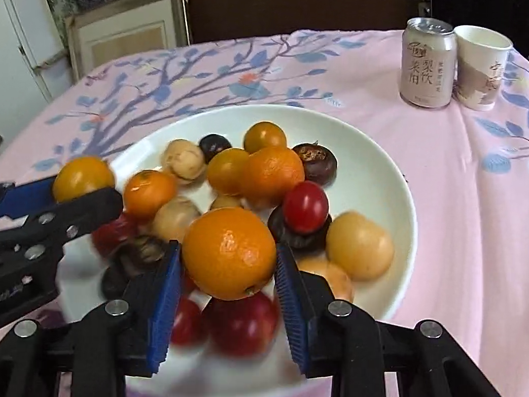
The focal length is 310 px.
In camera coordinates, the red tomato seen at x=305, y=207 has a depth of 18 centimetres.
In camera coordinates, the drink can has a depth of 25 centimetres.
In camera coordinates, the paper cup has a depth of 22 centimetres.
